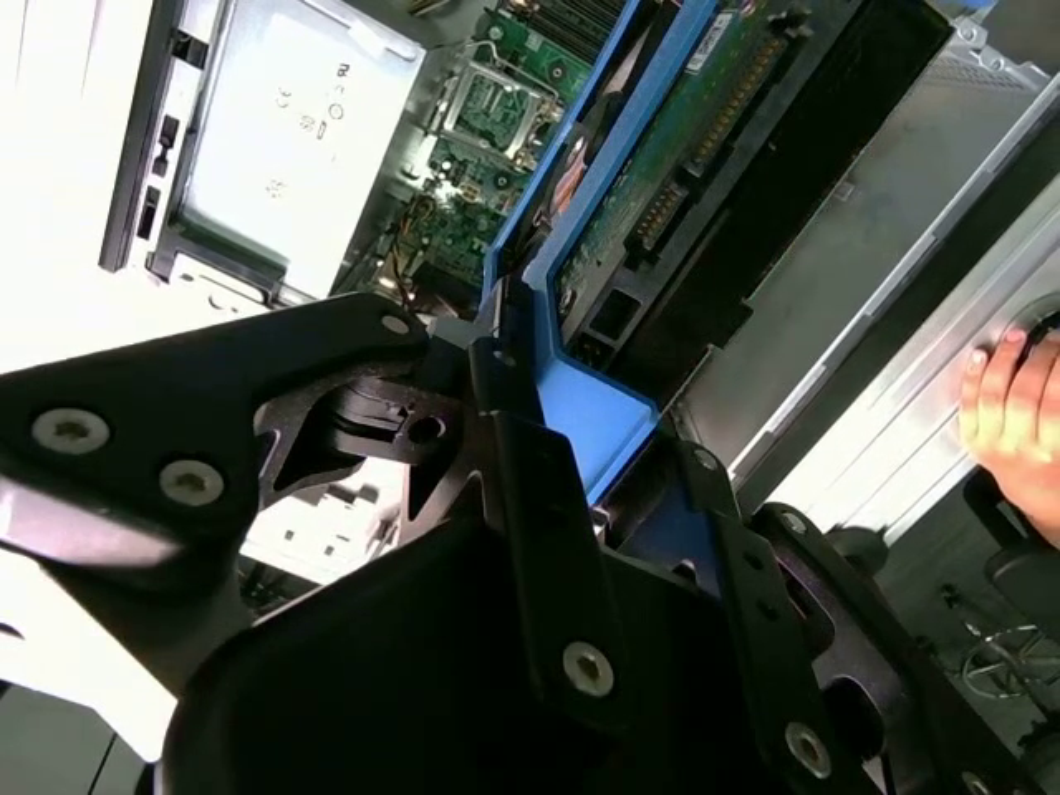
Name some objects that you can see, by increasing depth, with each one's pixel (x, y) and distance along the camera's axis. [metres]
gray metal panel: [305, 100]; 0.281 m
gray metal panel: [968, 58]; 0.296 m
gray metal panel: [867, 237]; 0.361 m
green circuit board: [515, 43]; 0.393 m
green circuit board: [491, 113]; 0.410 m
green circuit board: [497, 187]; 0.433 m
green circuit board: [457, 237]; 0.451 m
gray metal panel: [896, 451]; 0.547 m

